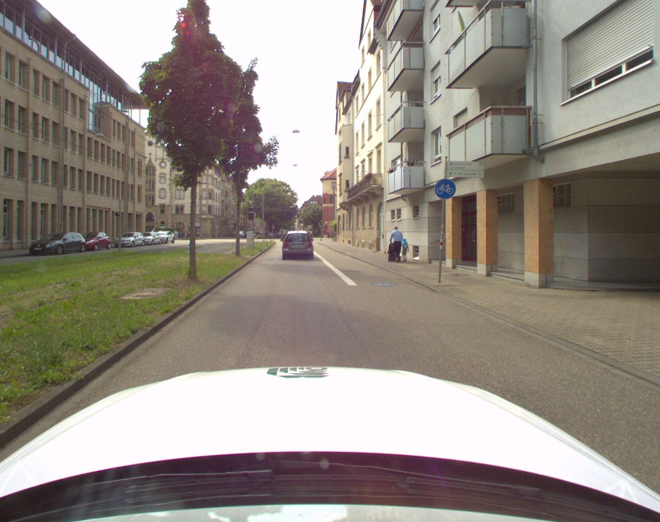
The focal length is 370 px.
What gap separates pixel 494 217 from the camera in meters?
12.7

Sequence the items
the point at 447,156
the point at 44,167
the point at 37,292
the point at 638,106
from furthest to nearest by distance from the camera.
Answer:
the point at 44,167
the point at 447,156
the point at 37,292
the point at 638,106

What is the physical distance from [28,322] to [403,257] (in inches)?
632

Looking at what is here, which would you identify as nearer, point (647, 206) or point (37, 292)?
point (37, 292)

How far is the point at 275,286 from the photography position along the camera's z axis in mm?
10153

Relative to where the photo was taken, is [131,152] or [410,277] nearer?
[410,277]

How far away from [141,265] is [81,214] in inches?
935

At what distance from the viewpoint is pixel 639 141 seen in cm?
723

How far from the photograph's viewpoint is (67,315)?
19.4 feet

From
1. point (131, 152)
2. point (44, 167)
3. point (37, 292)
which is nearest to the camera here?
point (37, 292)

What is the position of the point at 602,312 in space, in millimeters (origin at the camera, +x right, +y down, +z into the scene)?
(4819, 857, 7313)

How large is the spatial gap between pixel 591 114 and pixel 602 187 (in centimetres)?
277

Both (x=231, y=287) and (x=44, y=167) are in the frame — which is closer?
(x=231, y=287)

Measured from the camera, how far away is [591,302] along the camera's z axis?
8.11 meters

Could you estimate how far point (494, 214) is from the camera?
41.6ft

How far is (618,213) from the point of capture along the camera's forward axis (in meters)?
10.4

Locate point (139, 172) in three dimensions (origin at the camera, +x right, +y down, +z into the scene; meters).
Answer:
(-24.78, -11.29, 44.90)

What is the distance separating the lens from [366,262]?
63.4 feet

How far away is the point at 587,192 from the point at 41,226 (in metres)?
34.3

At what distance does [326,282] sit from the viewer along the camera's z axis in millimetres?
10864

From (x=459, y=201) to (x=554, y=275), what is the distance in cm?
564

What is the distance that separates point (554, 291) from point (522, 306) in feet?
6.58

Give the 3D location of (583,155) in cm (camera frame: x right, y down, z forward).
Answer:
(547, -230, 853)
